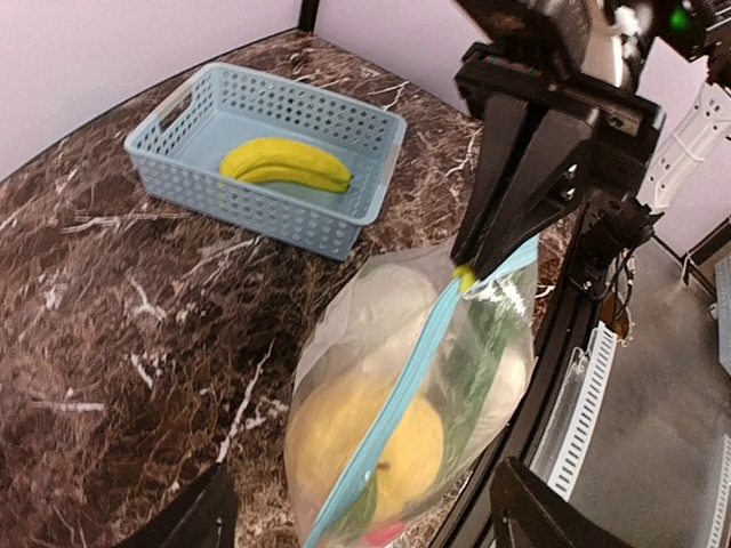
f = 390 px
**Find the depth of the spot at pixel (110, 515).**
25.3cm

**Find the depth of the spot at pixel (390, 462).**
14.9cm

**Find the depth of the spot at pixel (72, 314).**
33.9cm

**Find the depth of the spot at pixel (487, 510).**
32.6cm

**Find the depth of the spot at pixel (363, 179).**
52.2cm

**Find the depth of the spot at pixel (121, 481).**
27.3cm

